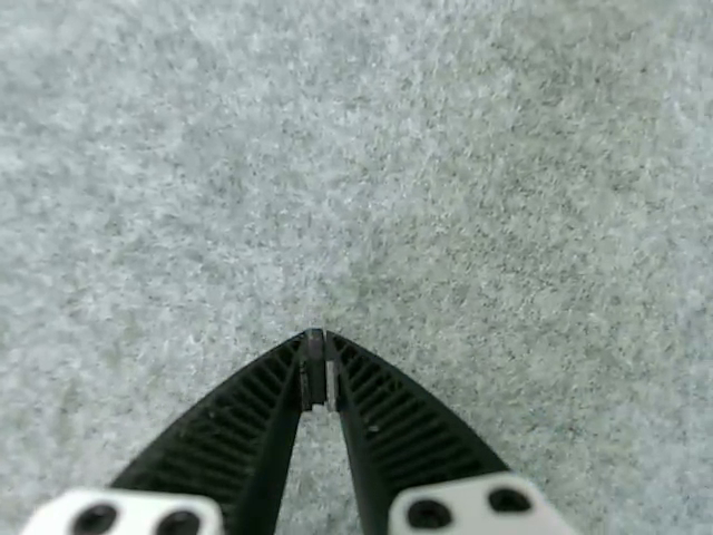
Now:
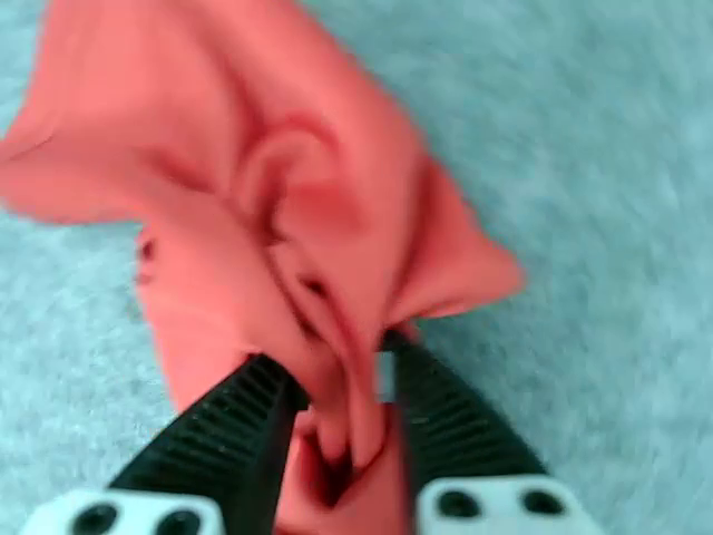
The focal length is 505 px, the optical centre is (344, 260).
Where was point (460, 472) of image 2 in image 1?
on the gripper
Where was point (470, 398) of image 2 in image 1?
on the gripper
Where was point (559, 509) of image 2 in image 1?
on the gripper
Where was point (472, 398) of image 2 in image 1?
on the gripper
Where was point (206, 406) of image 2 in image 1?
on the gripper
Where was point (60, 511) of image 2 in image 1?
on the gripper
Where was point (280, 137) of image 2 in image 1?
out of view
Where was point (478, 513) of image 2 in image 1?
on the gripper
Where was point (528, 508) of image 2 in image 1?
on the gripper
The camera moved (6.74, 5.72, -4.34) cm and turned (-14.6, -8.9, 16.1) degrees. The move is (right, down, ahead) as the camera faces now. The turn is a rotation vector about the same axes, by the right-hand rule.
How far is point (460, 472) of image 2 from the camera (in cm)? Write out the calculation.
Match in image 1: it moves with the camera, so can't triangulate
Depth by eye ≈ 8.2 cm
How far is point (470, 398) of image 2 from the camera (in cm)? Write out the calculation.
Match in image 1: it moves with the camera, so can't triangulate
Depth by eye ≈ 10.1 cm
